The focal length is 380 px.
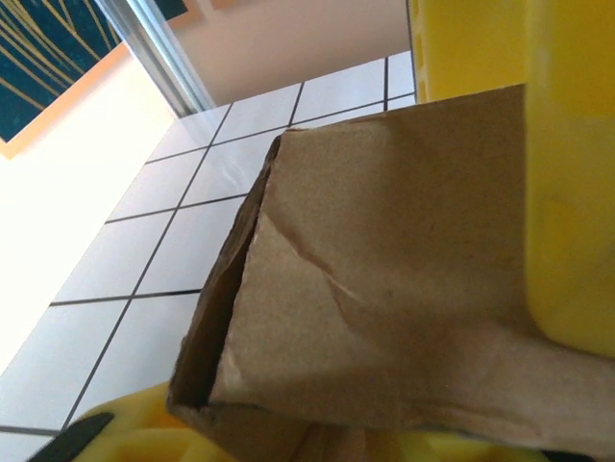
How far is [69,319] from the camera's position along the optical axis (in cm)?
31.1

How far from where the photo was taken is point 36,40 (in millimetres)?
358

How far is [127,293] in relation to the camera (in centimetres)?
30.6

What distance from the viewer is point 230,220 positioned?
0.320m

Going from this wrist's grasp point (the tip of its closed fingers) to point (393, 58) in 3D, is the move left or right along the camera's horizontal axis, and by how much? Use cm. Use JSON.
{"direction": "right", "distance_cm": 9.4}

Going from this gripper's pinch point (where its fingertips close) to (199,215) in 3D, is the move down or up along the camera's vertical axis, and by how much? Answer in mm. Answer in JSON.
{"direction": "up", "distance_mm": 50}

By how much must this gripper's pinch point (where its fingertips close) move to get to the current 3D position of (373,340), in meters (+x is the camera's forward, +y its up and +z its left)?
(-0.033, 0.017, -0.009)

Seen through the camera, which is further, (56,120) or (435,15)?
(56,120)

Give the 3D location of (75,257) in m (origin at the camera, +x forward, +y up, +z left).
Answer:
(0.365, -0.023, 0.223)

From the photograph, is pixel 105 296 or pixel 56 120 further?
pixel 56 120

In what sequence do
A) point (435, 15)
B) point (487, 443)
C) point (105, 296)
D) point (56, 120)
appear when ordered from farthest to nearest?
point (56, 120), point (105, 296), point (435, 15), point (487, 443)

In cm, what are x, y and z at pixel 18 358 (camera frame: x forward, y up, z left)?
(30.1, -10.0, 23.0)

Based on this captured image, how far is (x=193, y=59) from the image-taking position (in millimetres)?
502

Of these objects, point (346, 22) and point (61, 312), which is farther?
point (346, 22)

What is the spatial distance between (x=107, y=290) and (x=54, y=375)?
73 millimetres

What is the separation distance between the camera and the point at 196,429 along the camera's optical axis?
0.194ft

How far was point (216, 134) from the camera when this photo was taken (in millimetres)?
446

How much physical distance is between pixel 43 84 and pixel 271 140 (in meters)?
0.222

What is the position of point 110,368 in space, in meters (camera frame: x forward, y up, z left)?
(0.258, -0.092, 0.134)

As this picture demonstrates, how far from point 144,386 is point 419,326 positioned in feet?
0.745

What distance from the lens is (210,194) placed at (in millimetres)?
360

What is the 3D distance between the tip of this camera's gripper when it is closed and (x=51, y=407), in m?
0.250

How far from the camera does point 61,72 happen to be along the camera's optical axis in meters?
0.378

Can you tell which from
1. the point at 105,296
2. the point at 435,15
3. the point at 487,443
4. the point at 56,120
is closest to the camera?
the point at 487,443

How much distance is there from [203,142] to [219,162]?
63 millimetres

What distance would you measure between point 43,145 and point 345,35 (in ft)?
1.123

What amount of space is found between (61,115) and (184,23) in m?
0.197
